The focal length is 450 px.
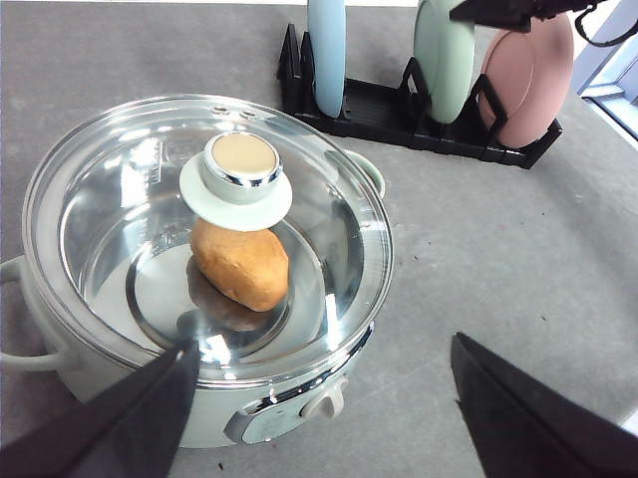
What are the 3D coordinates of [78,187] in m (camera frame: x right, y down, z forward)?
(-0.173, -0.035, 0.311)

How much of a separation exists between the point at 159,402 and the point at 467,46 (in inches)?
21.90

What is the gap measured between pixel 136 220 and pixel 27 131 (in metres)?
0.216

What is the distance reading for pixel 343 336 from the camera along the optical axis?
0.952ft

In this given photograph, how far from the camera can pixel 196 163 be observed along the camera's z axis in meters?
0.292

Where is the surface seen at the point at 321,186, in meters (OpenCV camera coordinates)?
(-0.009, -0.045, 0.396)

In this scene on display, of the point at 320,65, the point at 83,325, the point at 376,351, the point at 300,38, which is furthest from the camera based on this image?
the point at 300,38

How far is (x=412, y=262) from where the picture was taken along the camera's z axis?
1.755ft

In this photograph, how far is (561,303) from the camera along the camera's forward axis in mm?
569

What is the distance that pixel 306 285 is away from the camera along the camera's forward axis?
0.416m

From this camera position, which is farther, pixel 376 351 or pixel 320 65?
pixel 320 65

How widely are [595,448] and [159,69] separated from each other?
65.6 cm

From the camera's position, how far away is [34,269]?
0.839ft

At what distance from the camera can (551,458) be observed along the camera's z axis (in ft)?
0.260

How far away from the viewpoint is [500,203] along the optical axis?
65.7 centimetres

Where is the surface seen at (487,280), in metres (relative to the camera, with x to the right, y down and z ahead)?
(0.191, 0.052, 0.554)

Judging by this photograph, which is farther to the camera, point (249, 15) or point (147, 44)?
point (249, 15)

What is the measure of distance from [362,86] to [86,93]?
37.7cm

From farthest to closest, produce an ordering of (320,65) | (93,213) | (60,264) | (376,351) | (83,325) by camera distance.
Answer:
(320,65), (376,351), (93,213), (60,264), (83,325)

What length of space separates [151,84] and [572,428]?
24.49 inches

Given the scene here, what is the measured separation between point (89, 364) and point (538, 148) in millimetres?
665

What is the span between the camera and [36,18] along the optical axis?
59.7 cm

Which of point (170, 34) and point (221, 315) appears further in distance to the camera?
point (170, 34)
